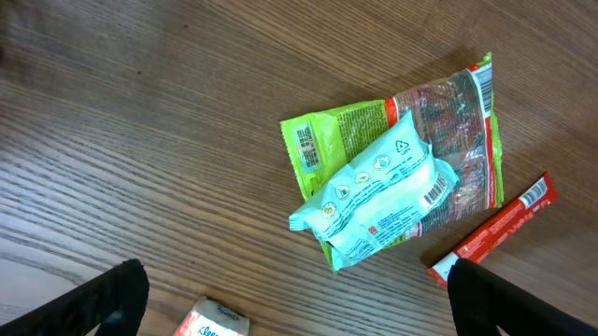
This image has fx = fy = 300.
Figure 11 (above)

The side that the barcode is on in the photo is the right.
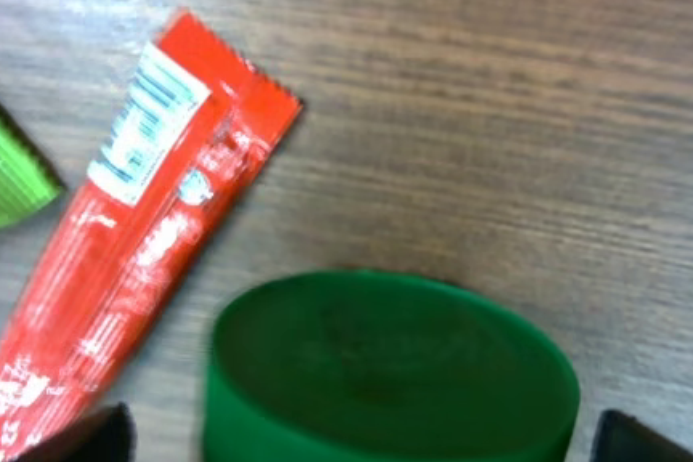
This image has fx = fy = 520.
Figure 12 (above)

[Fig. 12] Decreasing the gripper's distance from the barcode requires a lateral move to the left.
